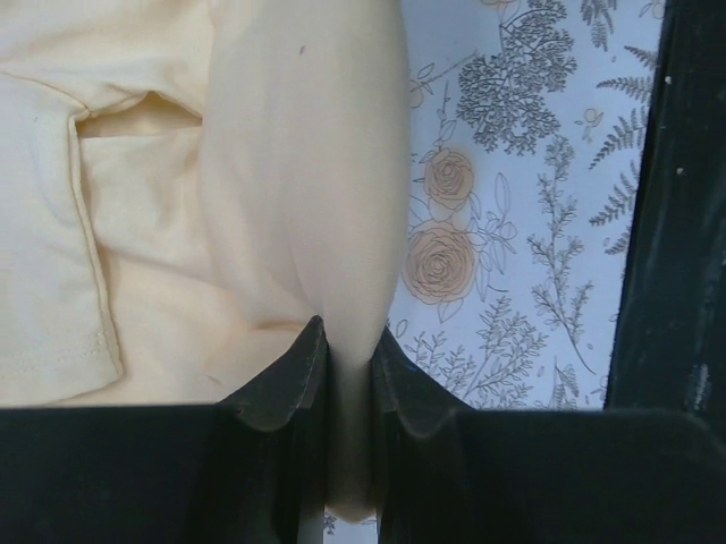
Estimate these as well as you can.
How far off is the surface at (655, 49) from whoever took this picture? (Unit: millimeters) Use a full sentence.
The range from the camera to the surface at (655, 49) is 241 millimeters.
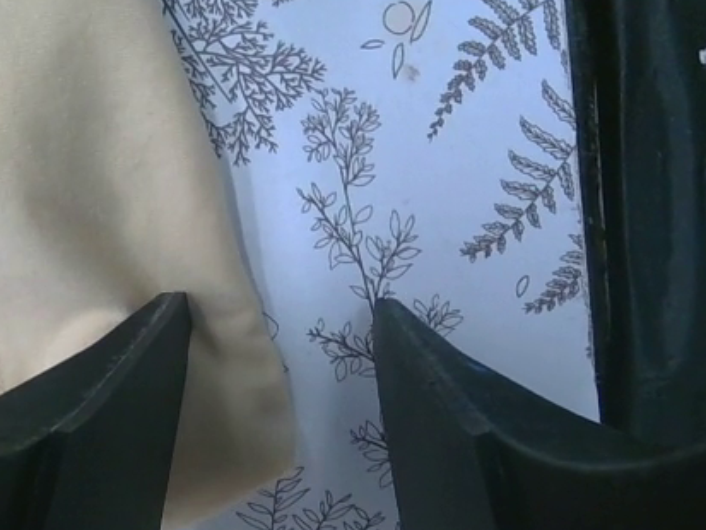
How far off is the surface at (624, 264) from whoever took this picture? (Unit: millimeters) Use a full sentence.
The range from the camera to the surface at (624, 264) is 163 millimeters.
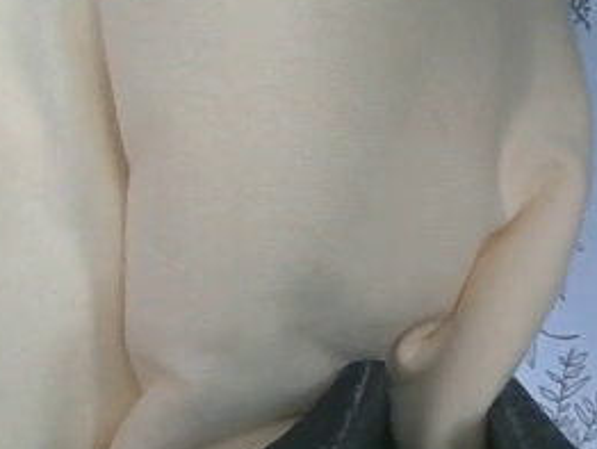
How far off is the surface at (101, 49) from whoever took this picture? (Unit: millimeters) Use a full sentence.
The range from the camera to the surface at (101, 49) is 142 millimeters.
